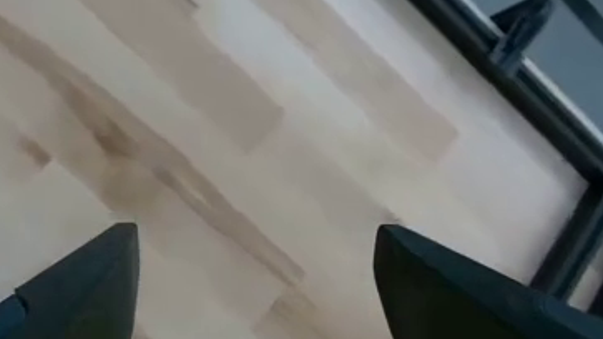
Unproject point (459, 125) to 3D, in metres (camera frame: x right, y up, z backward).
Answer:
(0.120, 0.034, -0.439)

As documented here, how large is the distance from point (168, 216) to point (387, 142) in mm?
172

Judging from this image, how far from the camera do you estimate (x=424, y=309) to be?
9.1 cm

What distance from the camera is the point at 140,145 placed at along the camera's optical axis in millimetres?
346

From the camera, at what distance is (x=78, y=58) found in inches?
13.27

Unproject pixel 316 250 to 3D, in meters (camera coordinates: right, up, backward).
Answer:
(0.009, -0.056, -0.383)

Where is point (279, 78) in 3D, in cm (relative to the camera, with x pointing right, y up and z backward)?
(-1.7, 6.5, -38.9)

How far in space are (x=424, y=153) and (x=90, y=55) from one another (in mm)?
252

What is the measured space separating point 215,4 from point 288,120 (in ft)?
0.319

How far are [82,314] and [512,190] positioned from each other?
42.5 centimetres

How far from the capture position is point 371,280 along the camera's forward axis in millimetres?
395

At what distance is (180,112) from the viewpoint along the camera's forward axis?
1.176 ft

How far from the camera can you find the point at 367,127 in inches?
16.13

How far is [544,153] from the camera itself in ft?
1.524

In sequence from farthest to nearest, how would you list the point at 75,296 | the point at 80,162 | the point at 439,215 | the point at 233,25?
1. the point at 439,215
2. the point at 233,25
3. the point at 80,162
4. the point at 75,296

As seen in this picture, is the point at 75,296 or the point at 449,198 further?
the point at 449,198

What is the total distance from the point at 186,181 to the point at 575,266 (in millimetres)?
303

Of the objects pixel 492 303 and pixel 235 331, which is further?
pixel 235 331

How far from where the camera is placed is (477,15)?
0.443m

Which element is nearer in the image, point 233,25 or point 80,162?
point 80,162

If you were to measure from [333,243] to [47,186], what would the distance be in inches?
7.74

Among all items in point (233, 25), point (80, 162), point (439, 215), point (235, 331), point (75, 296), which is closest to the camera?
point (75, 296)

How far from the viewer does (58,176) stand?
324 mm
